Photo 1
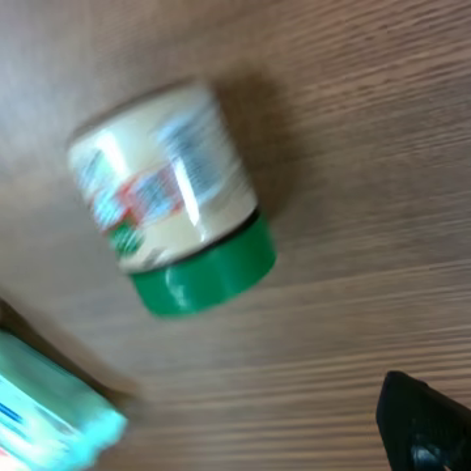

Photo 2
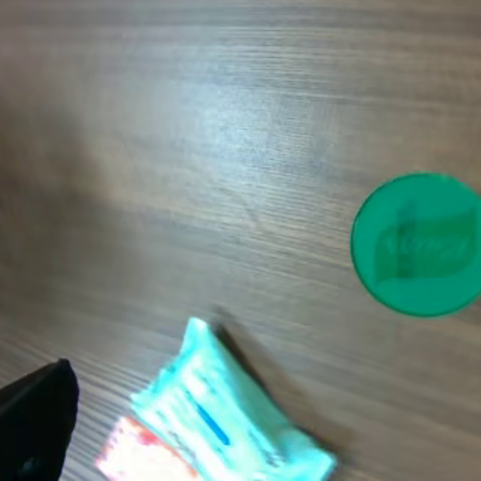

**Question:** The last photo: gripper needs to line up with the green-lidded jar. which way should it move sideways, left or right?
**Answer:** right

